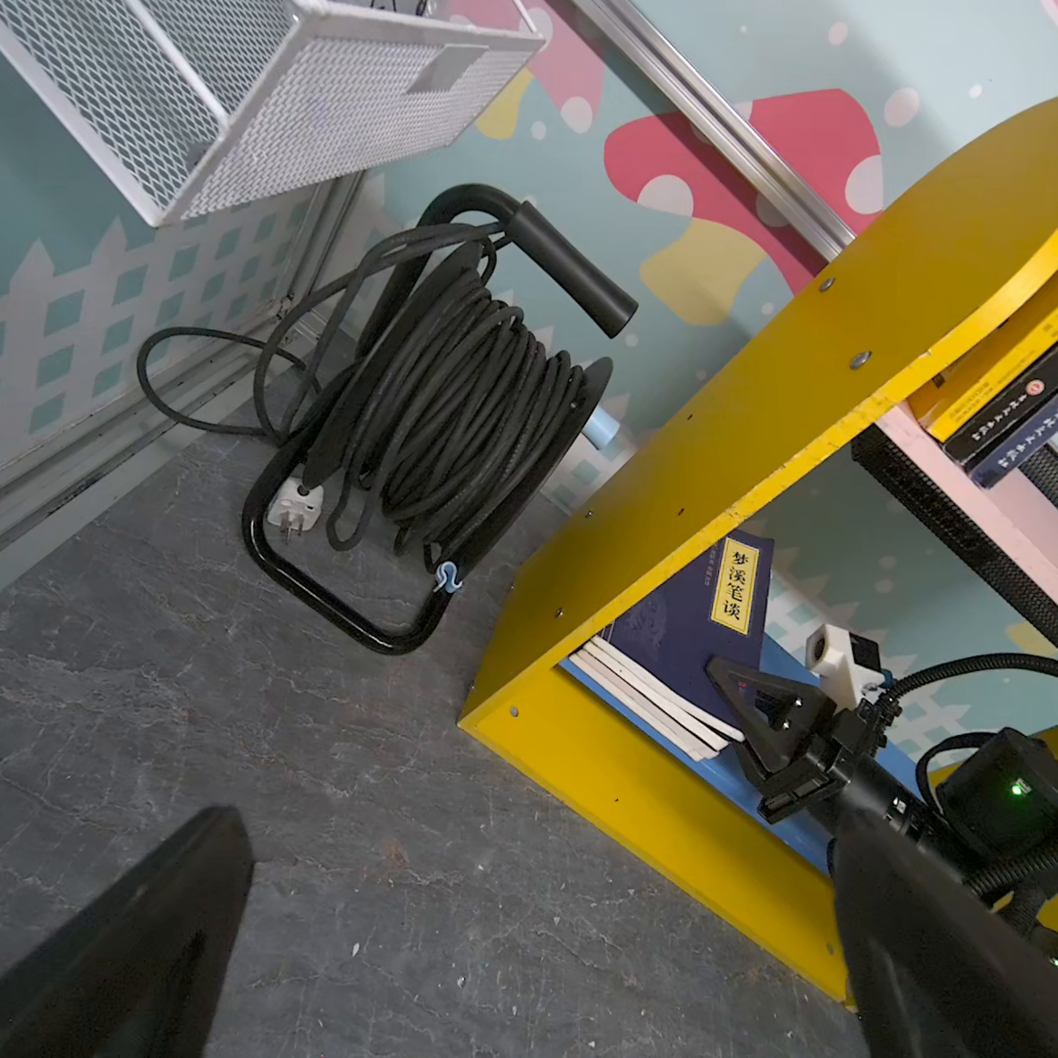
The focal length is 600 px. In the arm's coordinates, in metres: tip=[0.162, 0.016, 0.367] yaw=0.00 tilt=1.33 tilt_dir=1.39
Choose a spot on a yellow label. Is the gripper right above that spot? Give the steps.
Yellow label: at (731, 608)
Going straight down, the gripper lands: below the image
Offset right in the image ~ 0.306 m
Offset up in the image ~ 0.266 m
Image right, in the arm's axes = (cos(yaw), sin(yaw)) = (cos(0.00), sin(0.00)) = (1.000, 0.000)
Image up, in the arm's axes = (-sin(yaw), cos(yaw)) = (0.000, 1.000)
Move = offset right * image right + offset up * image up = 0.306 * (1.000, 0.000) + 0.266 * (0.000, 1.000) = (0.306, 0.266) m
Target = tip + move = (0.162, 0.016) + (0.306, 0.266) = (0.468, 0.282) m
Length of the move = sqrt(0.306**2 + 0.266**2) = 0.405 m
Lined up (within 0.02 m)? 0.405 >= 0.02, so no
